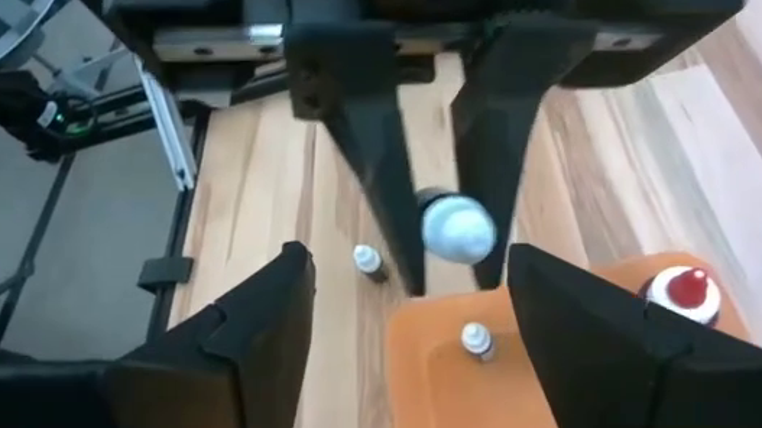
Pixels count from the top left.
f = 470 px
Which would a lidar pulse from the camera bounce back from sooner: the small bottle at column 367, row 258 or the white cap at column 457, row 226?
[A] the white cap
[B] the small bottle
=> [A] the white cap
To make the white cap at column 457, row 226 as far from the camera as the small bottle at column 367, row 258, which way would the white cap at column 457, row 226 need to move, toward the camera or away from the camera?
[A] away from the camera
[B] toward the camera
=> [A] away from the camera
